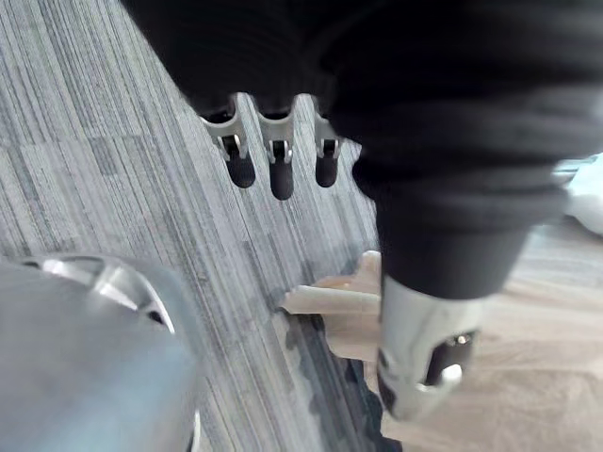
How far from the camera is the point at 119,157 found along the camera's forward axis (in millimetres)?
538

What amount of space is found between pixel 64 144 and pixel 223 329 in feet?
1.492

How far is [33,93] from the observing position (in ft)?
1.534

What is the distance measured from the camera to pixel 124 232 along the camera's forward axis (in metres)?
0.532

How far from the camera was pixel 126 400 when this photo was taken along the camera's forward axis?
14.9 cm

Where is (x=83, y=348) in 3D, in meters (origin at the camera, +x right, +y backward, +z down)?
(-0.126, -0.160, 0.064)

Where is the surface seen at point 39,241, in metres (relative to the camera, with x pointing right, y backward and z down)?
(-0.430, -0.456, 0.010)

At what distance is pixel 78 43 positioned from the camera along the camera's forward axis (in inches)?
20.21

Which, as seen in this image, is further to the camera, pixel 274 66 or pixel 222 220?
pixel 222 220

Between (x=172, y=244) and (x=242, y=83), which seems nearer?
(x=242, y=83)

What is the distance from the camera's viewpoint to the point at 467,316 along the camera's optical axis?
57 millimetres

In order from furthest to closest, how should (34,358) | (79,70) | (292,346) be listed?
1. (292,346)
2. (79,70)
3. (34,358)

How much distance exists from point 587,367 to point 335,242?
0.611 m

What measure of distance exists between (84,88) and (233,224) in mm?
365

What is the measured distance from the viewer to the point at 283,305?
26.33 inches

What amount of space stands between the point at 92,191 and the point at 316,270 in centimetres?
54.2

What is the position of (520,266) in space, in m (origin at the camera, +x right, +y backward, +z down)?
(0.380, -0.511, 0.056)

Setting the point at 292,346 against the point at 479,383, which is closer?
the point at 479,383

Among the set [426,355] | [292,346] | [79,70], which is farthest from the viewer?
[292,346]

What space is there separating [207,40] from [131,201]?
0.577 metres

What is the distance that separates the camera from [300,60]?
0.062 metres

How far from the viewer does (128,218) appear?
1.764 feet

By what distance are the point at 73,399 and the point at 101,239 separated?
466 mm
